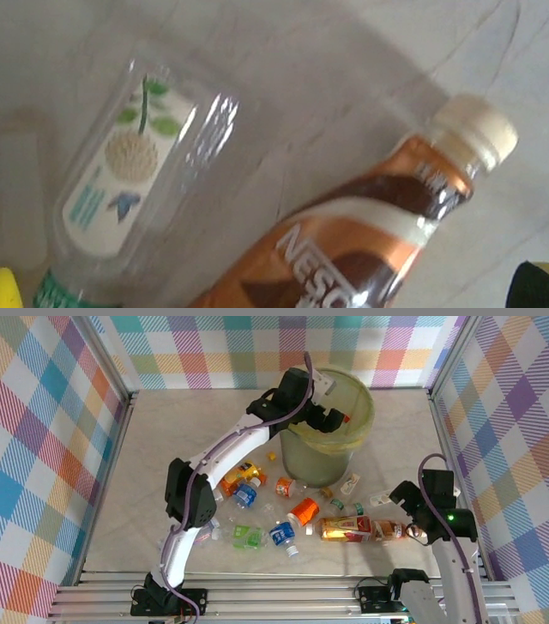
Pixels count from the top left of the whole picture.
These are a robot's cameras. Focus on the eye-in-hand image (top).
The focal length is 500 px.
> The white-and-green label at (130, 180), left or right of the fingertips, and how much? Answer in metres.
0.054 metres left
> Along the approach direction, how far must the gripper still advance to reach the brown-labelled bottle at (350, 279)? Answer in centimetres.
6.8 centimetres
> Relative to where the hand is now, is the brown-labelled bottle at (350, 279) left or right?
Right
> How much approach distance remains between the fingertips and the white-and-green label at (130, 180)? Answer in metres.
0.100 metres
